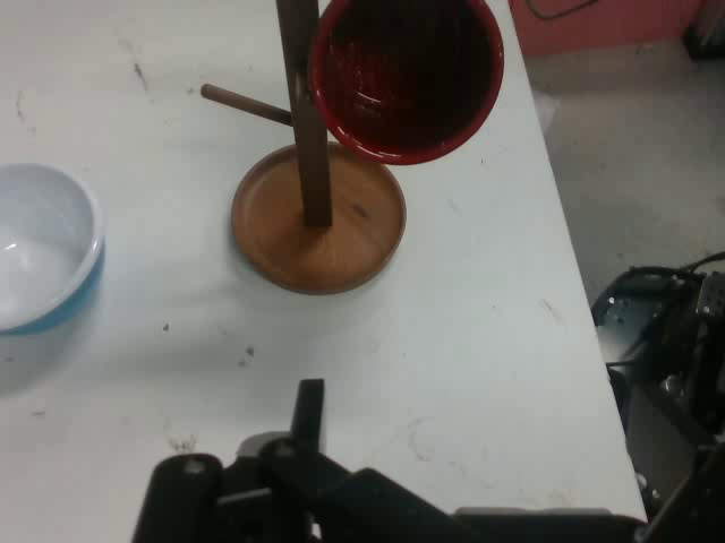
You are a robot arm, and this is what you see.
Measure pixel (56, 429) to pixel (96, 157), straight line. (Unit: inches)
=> 9.8 inches
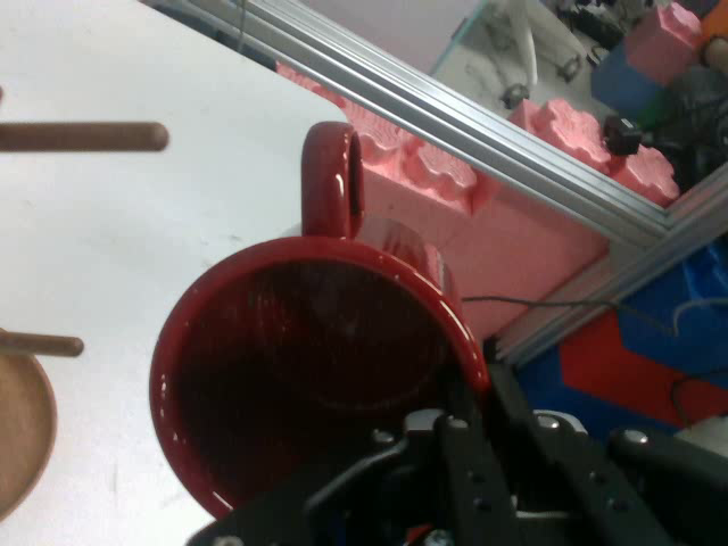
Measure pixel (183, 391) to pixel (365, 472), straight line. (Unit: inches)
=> 3.1 inches
